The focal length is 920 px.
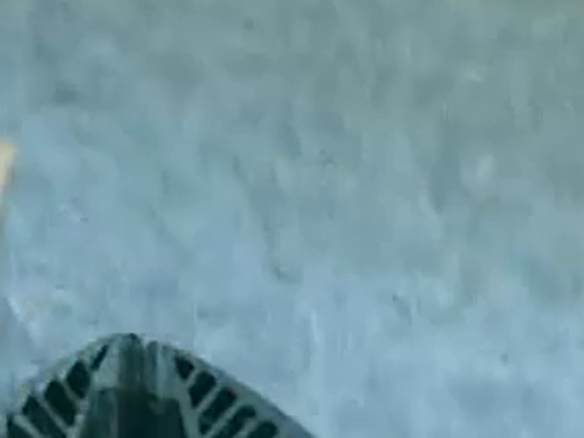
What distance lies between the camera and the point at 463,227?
27.1cm

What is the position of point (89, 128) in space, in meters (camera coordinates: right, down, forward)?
(-0.057, -0.026, 0.259)

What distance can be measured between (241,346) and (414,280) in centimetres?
5.4

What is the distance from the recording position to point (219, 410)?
112 mm

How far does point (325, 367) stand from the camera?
0.231 metres

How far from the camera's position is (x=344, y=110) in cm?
29.0

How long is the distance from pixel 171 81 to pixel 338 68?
57mm

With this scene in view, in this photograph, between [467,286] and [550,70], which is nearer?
[467,286]

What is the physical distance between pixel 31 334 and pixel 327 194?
9.4cm

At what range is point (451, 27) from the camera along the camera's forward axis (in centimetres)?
33.1

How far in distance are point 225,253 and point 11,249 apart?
0.181 feet

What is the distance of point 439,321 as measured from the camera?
248mm

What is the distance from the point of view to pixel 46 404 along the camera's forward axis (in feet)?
0.350

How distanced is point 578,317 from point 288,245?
81mm

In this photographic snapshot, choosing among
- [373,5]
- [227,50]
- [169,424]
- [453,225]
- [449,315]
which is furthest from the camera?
[373,5]

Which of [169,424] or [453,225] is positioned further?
[453,225]

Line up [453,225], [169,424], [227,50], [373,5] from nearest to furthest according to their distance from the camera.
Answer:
[169,424]
[453,225]
[227,50]
[373,5]

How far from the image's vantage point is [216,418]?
111mm

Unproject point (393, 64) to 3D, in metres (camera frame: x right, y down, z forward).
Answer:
(0.034, -0.051, 0.310)

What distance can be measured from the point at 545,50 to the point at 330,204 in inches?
4.71

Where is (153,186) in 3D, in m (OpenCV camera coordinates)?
(-0.038, -0.009, 0.251)

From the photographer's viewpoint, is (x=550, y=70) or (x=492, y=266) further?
(x=550, y=70)

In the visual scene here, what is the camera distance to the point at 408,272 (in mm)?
256
